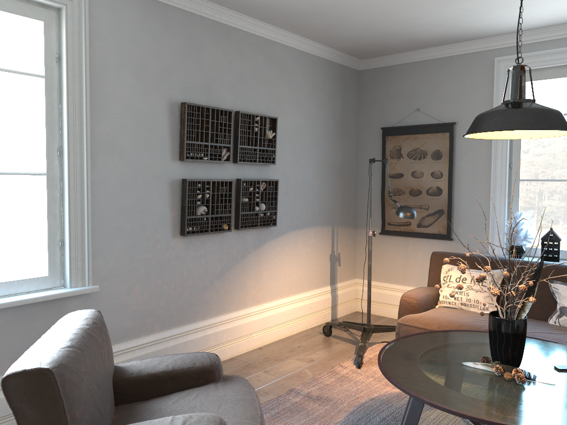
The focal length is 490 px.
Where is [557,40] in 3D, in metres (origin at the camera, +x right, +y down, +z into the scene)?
(2.31, -1.43, 4.14)

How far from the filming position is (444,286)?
13.2 ft

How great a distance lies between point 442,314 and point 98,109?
2.81m

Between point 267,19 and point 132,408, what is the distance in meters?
3.04

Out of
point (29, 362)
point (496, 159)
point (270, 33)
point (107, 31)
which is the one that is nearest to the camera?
point (29, 362)

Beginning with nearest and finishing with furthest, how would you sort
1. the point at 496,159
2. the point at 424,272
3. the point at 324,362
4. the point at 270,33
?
the point at 324,362 < the point at 270,33 < the point at 496,159 < the point at 424,272

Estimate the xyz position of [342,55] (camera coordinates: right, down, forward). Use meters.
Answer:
(0.60, -1.57, 4.99)

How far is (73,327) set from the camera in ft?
6.88

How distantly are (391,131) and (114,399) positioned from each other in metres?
3.78

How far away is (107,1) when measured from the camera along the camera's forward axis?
306 cm

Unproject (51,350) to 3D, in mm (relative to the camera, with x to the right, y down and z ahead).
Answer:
(-854, 519, 1810)

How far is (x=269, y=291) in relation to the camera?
14.3ft

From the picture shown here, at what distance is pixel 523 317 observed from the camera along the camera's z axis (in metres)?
2.43

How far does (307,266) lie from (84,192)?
2408mm

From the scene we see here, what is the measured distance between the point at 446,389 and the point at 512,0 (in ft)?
9.20

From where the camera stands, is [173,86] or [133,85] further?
[173,86]

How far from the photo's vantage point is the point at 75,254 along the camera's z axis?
116 inches

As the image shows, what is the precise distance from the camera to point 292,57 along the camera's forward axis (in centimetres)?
448

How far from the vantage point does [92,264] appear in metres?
3.06

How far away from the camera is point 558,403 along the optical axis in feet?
6.90

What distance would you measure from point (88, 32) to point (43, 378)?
2099 millimetres

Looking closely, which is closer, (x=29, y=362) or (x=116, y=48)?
(x=29, y=362)

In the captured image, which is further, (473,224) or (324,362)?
(473,224)
